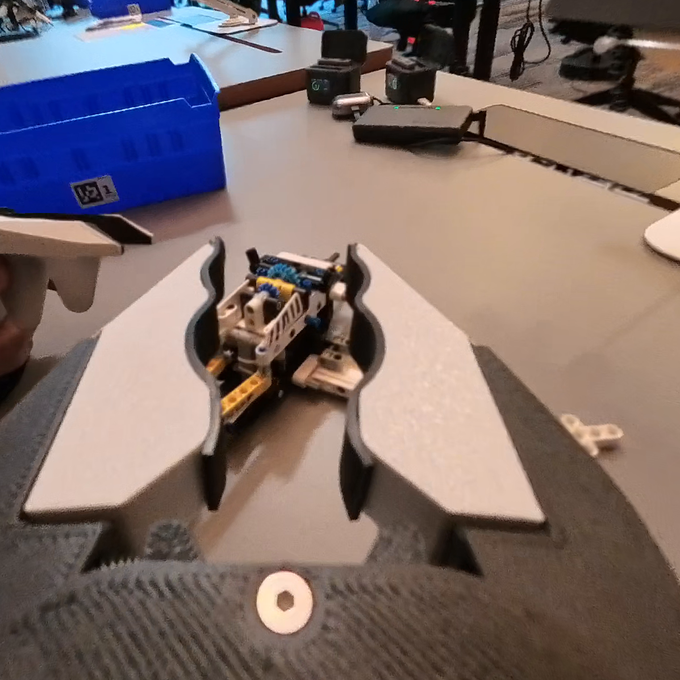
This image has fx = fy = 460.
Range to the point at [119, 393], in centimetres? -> ~7.8 cm.
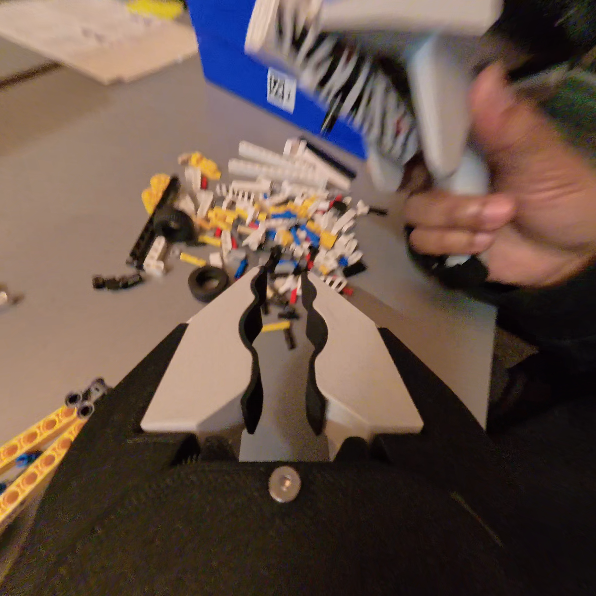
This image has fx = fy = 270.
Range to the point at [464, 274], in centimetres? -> ~17.3 cm.
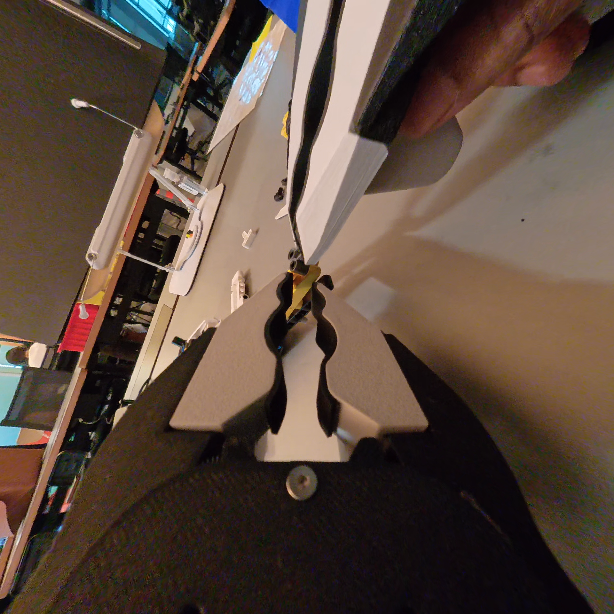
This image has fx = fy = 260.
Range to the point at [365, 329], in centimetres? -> ~9.7 cm.
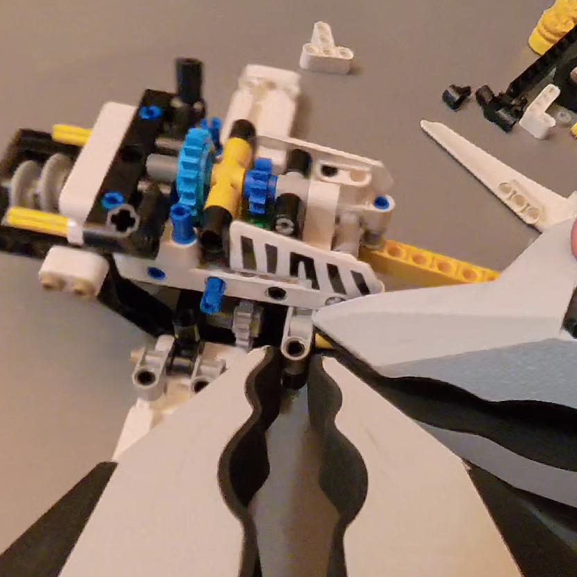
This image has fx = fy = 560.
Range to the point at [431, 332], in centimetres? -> ~12.1 cm.
